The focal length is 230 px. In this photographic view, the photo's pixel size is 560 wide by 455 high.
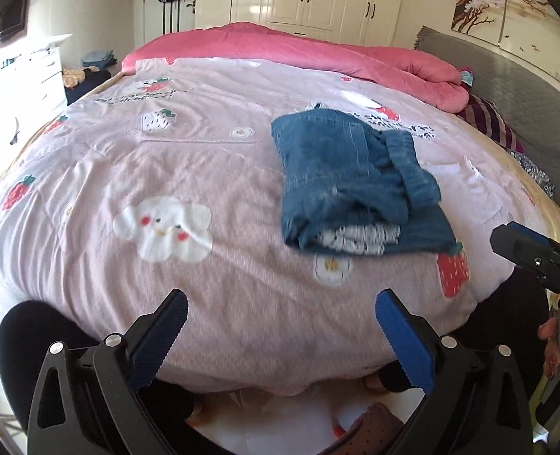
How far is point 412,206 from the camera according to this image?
18.4 cm

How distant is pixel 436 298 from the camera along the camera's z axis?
196 mm

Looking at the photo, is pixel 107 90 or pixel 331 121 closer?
pixel 331 121

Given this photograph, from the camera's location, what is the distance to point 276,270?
186 mm

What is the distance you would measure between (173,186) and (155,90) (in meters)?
0.414

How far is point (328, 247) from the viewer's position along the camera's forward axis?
0.183 meters

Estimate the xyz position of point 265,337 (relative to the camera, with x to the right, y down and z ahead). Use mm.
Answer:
(-11, 85, 166)

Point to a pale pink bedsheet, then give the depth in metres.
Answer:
[205,169], 0.249 metres

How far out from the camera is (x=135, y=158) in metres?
0.248

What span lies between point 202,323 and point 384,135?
0.253m

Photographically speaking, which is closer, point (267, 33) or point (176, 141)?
point (176, 141)

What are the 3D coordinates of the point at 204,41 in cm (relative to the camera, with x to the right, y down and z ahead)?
(-28.4, -69.9, 63.4)

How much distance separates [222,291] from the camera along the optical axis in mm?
172

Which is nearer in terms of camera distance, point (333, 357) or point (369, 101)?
point (333, 357)

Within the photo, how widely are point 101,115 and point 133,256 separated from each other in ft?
1.265

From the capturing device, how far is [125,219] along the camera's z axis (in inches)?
7.38

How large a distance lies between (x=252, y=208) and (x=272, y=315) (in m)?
0.100

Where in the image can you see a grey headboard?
(507, 86)

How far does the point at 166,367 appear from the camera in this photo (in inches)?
6.02
